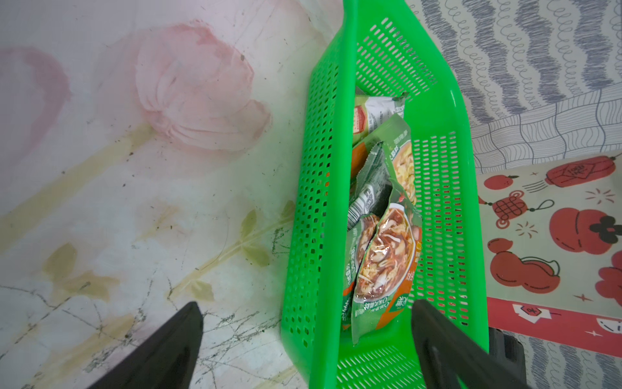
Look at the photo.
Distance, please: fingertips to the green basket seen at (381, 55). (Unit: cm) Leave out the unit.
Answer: 28.4
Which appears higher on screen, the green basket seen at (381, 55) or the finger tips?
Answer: the green basket seen at (381, 55)
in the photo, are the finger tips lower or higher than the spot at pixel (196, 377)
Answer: higher
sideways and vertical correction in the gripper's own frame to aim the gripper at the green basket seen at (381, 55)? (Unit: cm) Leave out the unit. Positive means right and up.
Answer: [9.2, 10.4]
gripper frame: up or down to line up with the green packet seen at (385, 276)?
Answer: down
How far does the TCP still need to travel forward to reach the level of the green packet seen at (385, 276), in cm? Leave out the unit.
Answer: 10.2
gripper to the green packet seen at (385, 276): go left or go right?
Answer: right
